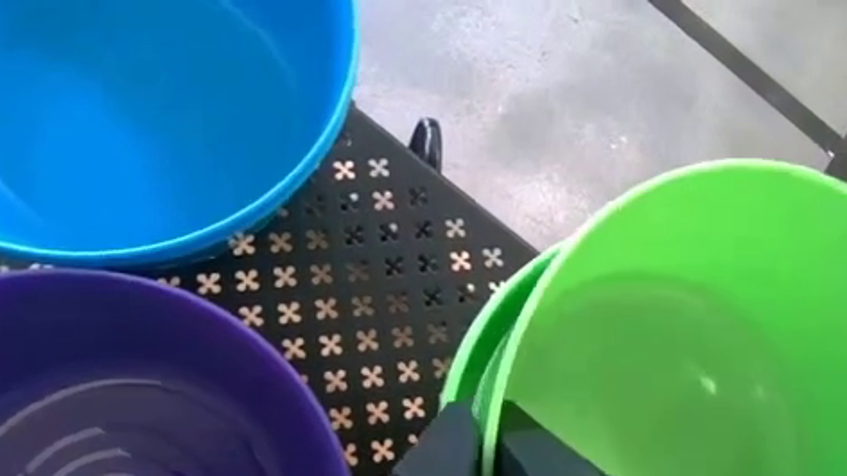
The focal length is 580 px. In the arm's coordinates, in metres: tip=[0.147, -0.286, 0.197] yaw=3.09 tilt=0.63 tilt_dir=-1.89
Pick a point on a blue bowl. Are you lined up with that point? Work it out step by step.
Blue bowl: at (92, 132)
Where the gripper would land, going straight down: (420, 440)
Error right in the picture ~ -0.103 m
Error up in the picture ~ 0.090 m
Picture right, in the arm's axes = (cos(yaw), sin(yaw)) = (cos(3.09), sin(3.09)) = (-0.999, 0.052)
Picture up, in the arm's axes = (-sin(yaw), cos(yaw)) = (-0.052, -0.999)
Move = error right * picture right + error up * picture up = -0.103 * (-0.999, 0.052) + 0.090 * (-0.052, -0.999) = (0.098, -0.095) m
Goal = tip + move = (0.147, -0.286) + (0.098, -0.095) = (0.245, -0.381) m
Length of the move = sqrt(0.098**2 + (-0.095)**2) = 0.136 m
Lined up (within 0.02 m)? 0.136 >= 0.02, so no
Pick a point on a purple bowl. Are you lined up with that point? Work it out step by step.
Purple bowl: at (81, 421)
Where the gripper would land, going straight down: (420, 440)
Error right in the picture ~ -0.092 m
Error up in the picture ~ 0.003 m
Picture right, in the arm's axes = (cos(yaw), sin(yaw)) = (cos(3.09), sin(3.09)) = (-0.999, 0.052)
Picture up, in the arm's axes = (-sin(yaw), cos(yaw)) = (-0.052, -0.999)
Move = error right * picture right + error up * picture up = -0.092 * (-0.999, 0.052) + 0.003 * (-0.052, -0.999) = (0.092, -0.008) m
Goal = tip + move = (0.147, -0.286) + (0.092, -0.008) = (0.239, -0.294) m
Length of the move = sqrt(0.092**2 + (-0.008)**2) = 0.092 m
Lined up (within 0.02 m)? 0.092 >= 0.02, so no
